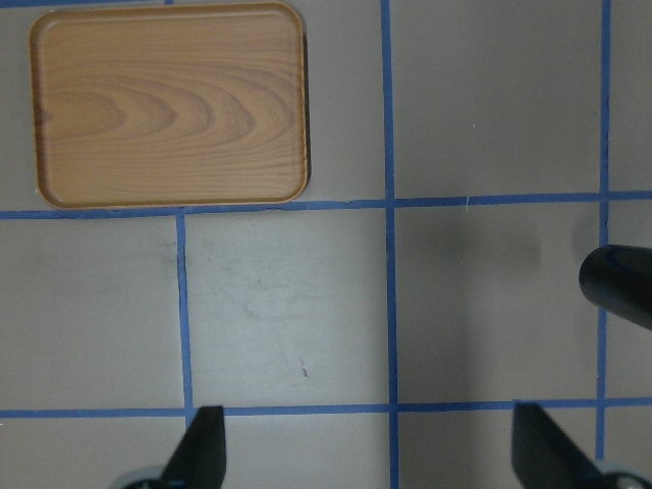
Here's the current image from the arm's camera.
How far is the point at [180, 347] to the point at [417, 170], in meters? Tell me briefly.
The point at [180, 347] and the point at [417, 170] sit about 0.342 m from each other.
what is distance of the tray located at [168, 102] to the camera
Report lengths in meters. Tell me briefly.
The estimated depth of the tray located at [168, 102] from the camera is 0.532 m.
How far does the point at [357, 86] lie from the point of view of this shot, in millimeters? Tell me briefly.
Seen from the camera, the point at [357, 86] lies at a depth of 528 mm.
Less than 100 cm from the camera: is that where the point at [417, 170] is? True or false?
true
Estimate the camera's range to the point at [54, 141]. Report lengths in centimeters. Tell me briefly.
From the lens, the point at [54, 141] is about 53.7 cm away.
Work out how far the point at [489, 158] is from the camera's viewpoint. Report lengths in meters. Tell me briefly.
The z-distance from the camera to the point at [489, 158] is 0.530 m.
